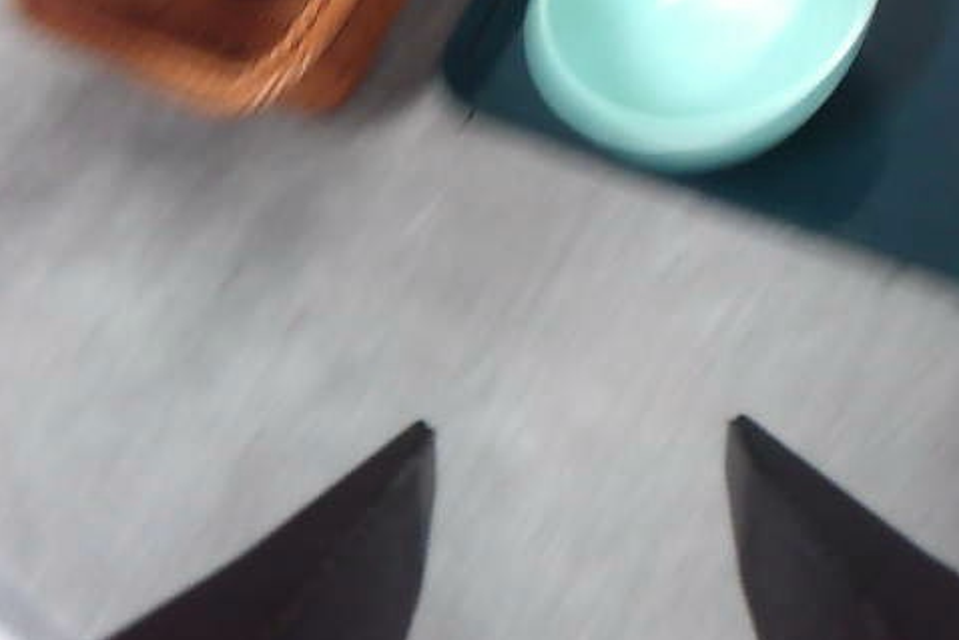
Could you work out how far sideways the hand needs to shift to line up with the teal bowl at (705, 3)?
Right 5.2 centimeters
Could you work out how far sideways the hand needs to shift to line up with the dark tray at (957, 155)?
Right 13.4 centimeters
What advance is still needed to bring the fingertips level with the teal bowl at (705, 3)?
27.5 centimeters
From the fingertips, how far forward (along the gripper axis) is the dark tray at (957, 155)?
20.4 centimeters
